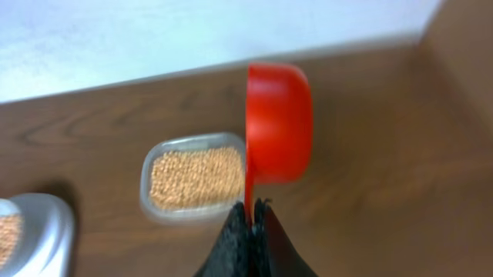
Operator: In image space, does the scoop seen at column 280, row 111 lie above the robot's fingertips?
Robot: yes
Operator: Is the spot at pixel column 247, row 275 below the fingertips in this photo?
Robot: yes
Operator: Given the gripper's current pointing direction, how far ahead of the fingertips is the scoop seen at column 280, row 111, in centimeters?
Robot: 2.3 cm
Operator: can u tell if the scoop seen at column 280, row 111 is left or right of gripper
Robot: right
